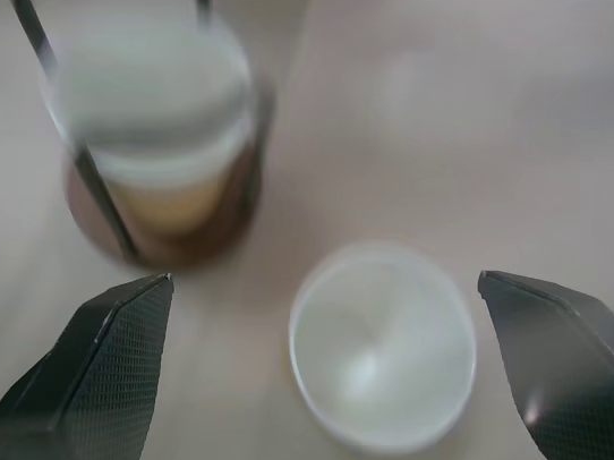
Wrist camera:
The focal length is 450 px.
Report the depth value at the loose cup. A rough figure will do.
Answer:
~25 cm
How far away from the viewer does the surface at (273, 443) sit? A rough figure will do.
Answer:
~22 cm
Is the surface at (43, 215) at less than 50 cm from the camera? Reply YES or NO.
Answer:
YES
